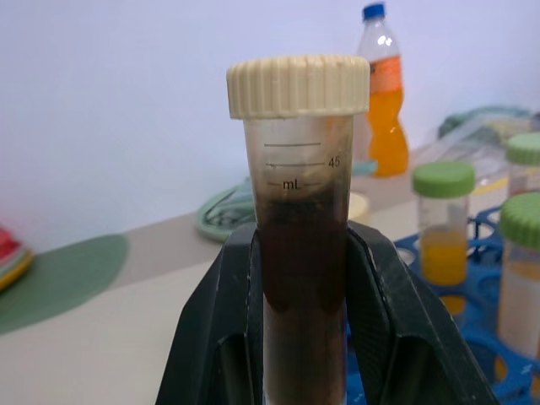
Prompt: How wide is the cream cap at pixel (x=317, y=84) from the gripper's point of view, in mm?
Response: About 12 millimeters.

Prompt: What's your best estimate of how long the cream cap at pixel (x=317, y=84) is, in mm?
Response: About 31 millimeters.

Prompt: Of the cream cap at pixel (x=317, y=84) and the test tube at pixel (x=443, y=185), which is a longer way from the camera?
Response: The test tube.

